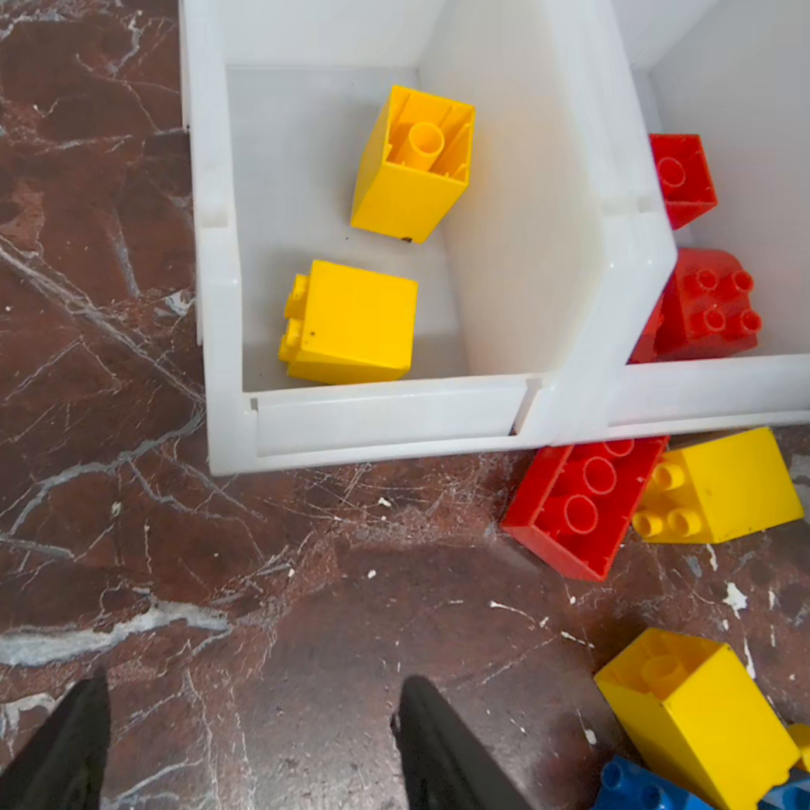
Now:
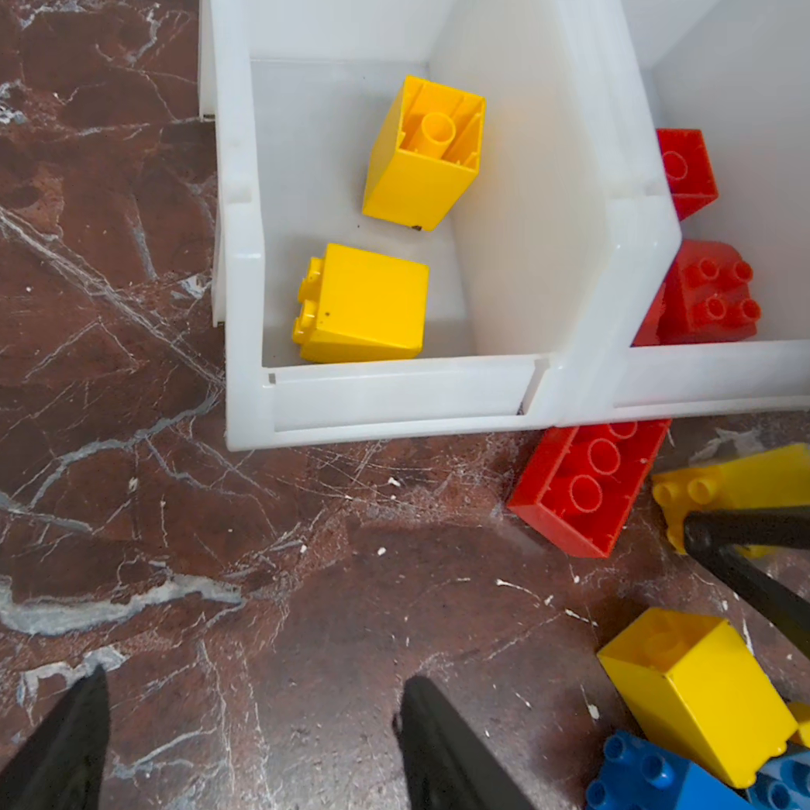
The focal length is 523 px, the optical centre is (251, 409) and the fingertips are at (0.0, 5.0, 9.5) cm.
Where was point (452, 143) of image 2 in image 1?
[440, 154]
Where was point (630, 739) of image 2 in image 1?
[628, 766]
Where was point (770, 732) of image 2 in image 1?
[771, 760]
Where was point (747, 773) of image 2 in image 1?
[748, 803]
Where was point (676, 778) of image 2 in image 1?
out of view
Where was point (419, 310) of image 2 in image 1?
[408, 327]
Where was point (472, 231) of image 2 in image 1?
[464, 242]
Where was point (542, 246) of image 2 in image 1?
[533, 261]
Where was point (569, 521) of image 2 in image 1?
[563, 543]
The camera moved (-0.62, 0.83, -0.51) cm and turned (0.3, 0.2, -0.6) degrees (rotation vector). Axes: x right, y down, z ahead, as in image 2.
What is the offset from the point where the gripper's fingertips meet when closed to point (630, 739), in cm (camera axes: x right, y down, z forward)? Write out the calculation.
Match in image 1: (628, 766)
Lens distortion: small
Without the rotation = (628, 766) rotated by (-0.3, -0.2, 0.6) degrees = (623, 773)
Disparity in y = 773 - 739 = 34 px
Pixels from centre = 773 - 409 = 364 px
Depth = (focal length · move down - pixels from centre · move ahead) / disparity = (523 · 0.83 - 364 · (-0.51)) / 34 = (434.09 - (-185.64)) / 34 = 619.73 / 34 = 18.2 cm
Right of the camera ≈ 13.3 cm
Down from the camera ≈ 10.8 cm
Offset = (right, down, depth) - fingertips = (13.3, 10.8, 18.2) - (0.0, 5.0, 9.5) = (13.3, 5.8, 8.7) cm
Between the fingers? no
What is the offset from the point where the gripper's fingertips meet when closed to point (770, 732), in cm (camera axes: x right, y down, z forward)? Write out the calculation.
Match in image 1: (771, 760)
Lens distortion: small
Without the rotation = (771, 760) rotated by (-0.3, -0.2, 0.6) degrees = (766, 768)
Disparity in y = 768 - 732 = 36 px
Pixels from centre = 768 - 409 = 359 px
Depth = (focal length · move down - pixels from centre · move ahead) / disparity = (523 · 0.83 - 359 · (-0.51)) / 36 = (434.09 - (-183.09)) / 36 = 617.18 / 36 = 17.1 cm
Right of the camera ≈ 17.1 cm
Down from the camera ≈ 10.0 cm
Offset = (right, down, depth) - fingertips = (17.1, 10.0, 17.1) - (0.0, 5.0, 9.5) = (17.1, 5.0, 7.6) cm
Between the fingers? no
